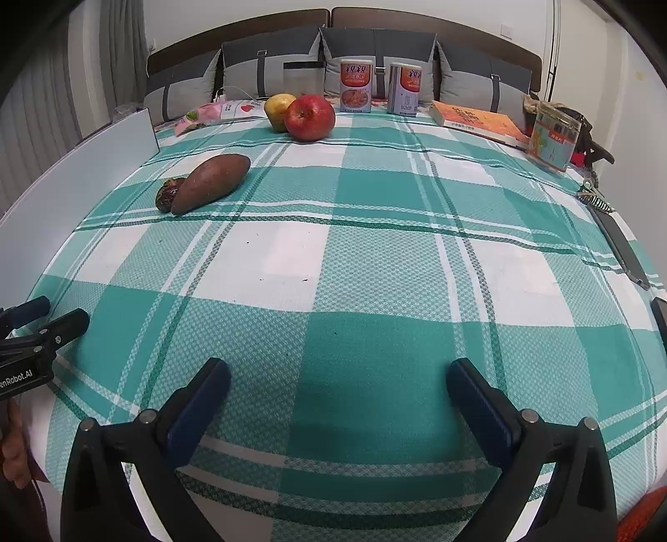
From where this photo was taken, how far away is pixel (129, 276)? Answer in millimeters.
149 mm
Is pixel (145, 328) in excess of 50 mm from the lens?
Yes
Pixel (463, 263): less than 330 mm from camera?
Yes
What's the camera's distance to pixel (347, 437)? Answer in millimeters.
91 mm
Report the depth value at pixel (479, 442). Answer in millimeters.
69 mm
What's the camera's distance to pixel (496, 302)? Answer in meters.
0.134 m
